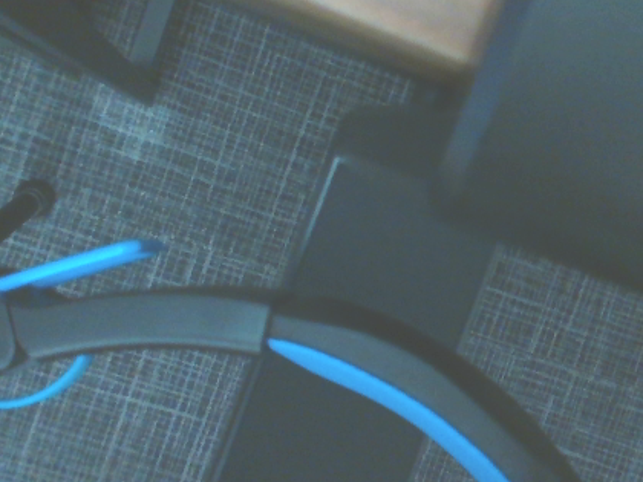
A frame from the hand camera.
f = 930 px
which farther the surface at 29,446 vs the surface at 452,8: the surface at 29,446
the surface at 340,8 distance from viewpoint: 0.09m
lens-to-surface at 415,2 distance: 0.09m
true distance the surface at 415,2 to the surface at 29,446: 0.67m
